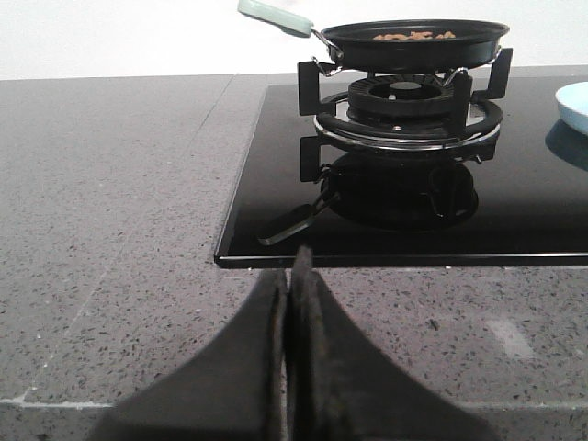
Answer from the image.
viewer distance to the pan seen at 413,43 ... 13.6 in
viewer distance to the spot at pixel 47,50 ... 27.0 in
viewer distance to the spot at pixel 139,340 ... 7.9 in
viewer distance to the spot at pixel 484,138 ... 15.3 in
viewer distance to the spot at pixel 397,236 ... 10.3 in
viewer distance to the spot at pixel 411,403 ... 2.4 in
